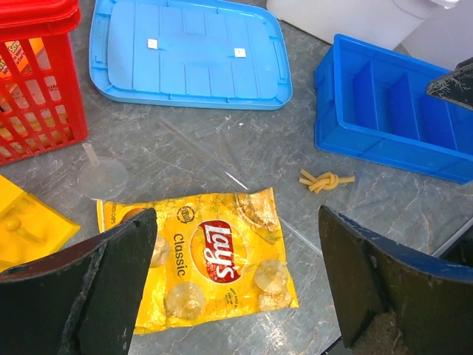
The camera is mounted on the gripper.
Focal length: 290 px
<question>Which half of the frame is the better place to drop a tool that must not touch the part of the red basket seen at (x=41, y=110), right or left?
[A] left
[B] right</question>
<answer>[B]</answer>
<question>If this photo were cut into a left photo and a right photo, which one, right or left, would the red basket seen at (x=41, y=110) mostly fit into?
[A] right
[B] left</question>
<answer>[B]</answer>
